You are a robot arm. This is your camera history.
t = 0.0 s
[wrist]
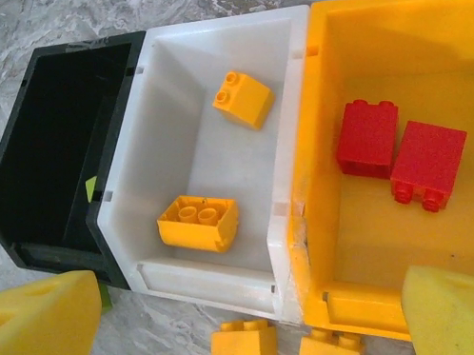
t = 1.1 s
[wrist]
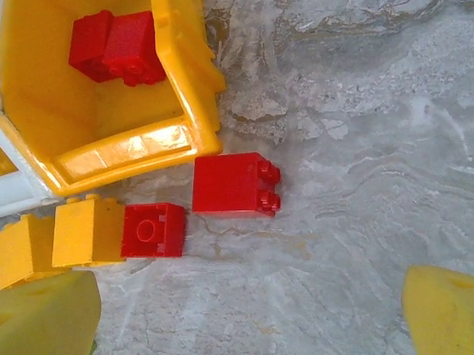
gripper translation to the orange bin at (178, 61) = left by 3.5 centimeters / up by 3.1 centimeters / forward by 11.8 centimeters
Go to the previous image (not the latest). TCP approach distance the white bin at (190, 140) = 20.8 centimeters
